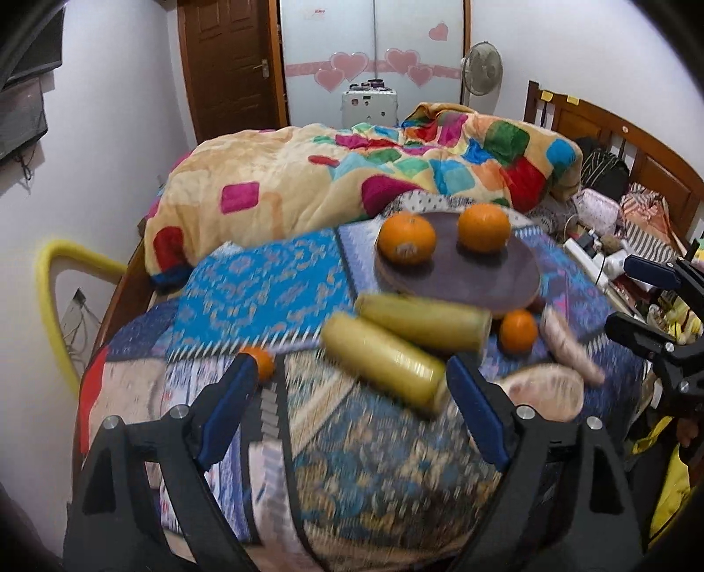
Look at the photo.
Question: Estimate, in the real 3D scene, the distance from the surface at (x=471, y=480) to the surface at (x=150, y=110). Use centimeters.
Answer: 247.8 centimetres

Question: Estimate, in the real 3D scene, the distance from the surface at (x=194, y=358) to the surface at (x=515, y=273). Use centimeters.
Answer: 35.9 centimetres

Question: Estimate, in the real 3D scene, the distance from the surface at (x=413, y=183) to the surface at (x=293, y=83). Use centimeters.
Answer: 169.3 centimetres

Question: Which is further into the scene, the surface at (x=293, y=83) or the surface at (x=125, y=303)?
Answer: The surface at (x=293, y=83)

